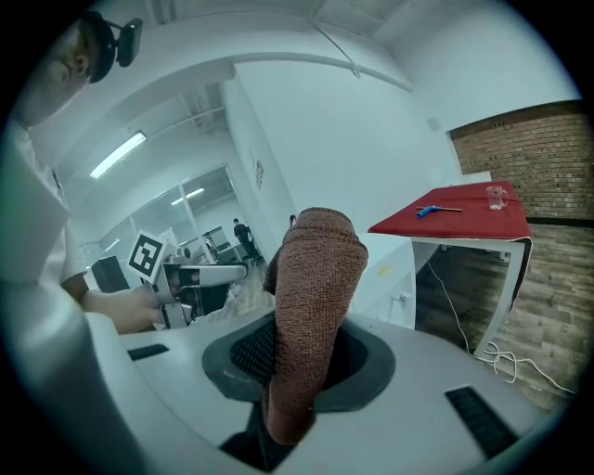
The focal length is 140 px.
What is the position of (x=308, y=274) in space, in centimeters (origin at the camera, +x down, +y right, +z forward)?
(1.8, 0.5, 7.1)

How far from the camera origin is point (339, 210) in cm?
75.8

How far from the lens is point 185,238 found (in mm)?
2171

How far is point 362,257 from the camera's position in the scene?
0.083 meters

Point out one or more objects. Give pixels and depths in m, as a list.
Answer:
- brown cloth [311, 277]: 0.070 m

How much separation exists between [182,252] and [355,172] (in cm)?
91.7

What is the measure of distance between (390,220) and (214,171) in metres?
2.812

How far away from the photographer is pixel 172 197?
203.6 cm

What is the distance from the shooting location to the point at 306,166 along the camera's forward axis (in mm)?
684

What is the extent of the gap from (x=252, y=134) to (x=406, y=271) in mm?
1137

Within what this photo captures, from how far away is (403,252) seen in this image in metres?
0.343

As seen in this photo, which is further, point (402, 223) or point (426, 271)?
point (426, 271)

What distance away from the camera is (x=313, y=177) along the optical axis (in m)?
0.699

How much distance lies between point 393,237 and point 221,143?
3.057 meters

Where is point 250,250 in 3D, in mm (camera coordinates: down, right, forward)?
(362, -1519, 4135)

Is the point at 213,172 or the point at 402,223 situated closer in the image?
the point at 402,223

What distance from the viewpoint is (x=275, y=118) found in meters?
0.612

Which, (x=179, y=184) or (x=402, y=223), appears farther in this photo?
(x=179, y=184)
